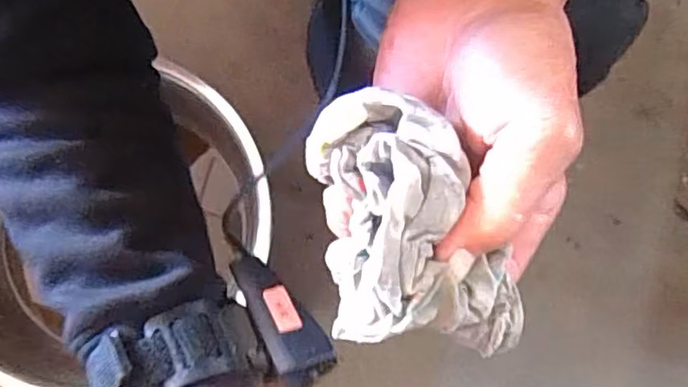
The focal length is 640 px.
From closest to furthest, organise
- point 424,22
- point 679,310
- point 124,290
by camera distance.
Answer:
point 424,22 → point 124,290 → point 679,310

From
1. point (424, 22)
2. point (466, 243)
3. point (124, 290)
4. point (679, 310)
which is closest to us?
point (466, 243)

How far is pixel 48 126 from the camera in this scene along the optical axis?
29.2 cm

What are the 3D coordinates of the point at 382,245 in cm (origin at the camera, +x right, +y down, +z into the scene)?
(1.3, 1.7, 21.5)

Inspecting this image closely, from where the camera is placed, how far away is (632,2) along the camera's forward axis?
0.352m

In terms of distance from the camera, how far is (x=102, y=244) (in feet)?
0.952

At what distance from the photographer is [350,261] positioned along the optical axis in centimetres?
24.7

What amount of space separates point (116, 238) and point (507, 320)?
17.4 centimetres

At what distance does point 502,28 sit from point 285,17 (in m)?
0.652

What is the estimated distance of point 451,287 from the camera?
0.229 metres

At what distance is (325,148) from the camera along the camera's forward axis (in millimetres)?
242

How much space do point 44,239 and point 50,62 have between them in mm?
80

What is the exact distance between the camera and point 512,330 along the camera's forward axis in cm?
25.5

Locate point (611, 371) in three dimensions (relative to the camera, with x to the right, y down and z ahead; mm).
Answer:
(319, 212, 770)

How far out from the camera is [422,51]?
0.842ft

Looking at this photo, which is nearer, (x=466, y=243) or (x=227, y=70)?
(x=466, y=243)

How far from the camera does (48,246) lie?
0.292 m

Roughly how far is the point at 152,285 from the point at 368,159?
4.87 inches

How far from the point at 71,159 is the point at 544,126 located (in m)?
0.208

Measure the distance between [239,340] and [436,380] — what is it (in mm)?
509

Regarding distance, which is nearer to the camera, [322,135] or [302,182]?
[322,135]

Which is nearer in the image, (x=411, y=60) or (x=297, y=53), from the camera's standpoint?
(x=411, y=60)

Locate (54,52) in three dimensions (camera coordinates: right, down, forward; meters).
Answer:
(-0.129, -0.063, 0.285)
